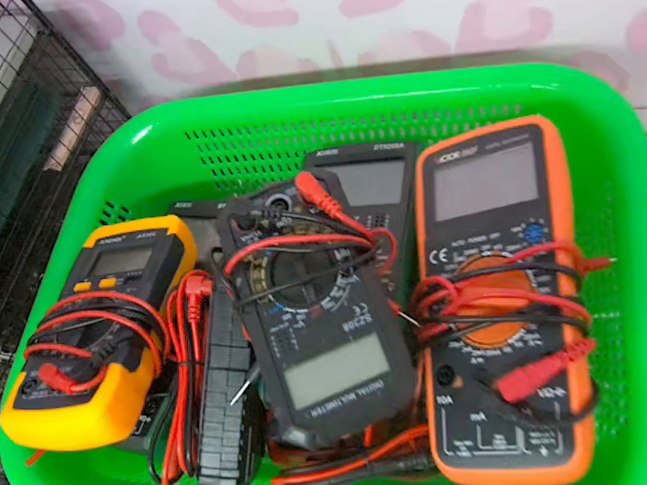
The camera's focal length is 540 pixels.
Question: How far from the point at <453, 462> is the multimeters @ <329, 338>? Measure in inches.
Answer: 3.2

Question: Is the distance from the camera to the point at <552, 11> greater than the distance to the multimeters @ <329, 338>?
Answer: yes

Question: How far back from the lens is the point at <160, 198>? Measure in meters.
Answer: 0.445

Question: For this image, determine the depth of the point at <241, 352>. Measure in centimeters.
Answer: 29.1

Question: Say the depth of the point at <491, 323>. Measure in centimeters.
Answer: 25.0

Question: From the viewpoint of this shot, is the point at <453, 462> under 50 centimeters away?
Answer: yes

